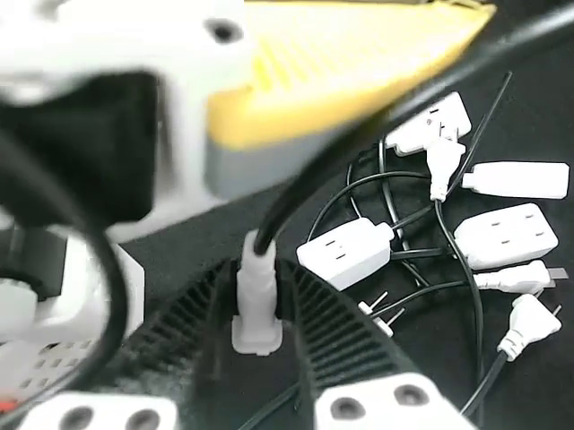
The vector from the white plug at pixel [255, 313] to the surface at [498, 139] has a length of 243 millimeters.
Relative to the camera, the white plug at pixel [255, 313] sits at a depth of 122 millimeters.
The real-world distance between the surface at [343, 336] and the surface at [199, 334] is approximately 33 millimeters.
